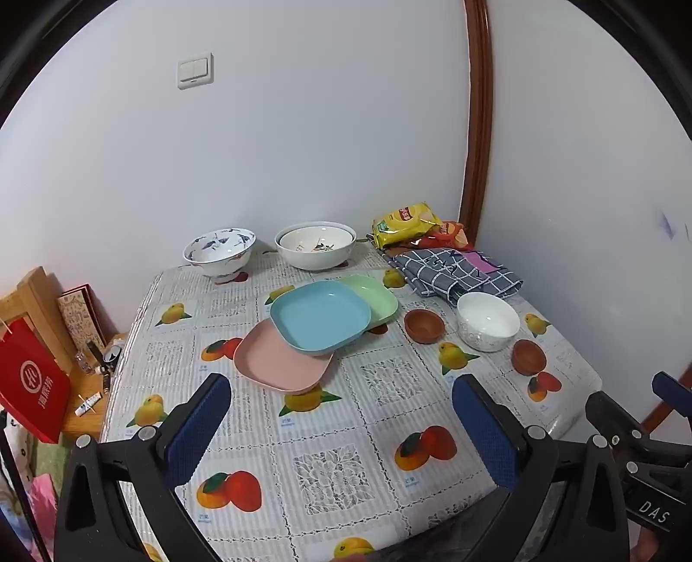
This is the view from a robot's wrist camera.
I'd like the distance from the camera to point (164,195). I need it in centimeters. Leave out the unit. 53.7
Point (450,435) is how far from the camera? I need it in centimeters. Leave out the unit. 29.5
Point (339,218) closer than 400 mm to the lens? Nope
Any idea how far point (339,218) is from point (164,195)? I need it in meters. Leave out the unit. 0.494
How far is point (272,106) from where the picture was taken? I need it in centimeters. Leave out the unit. 50.4
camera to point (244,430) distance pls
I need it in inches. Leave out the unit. 11.7
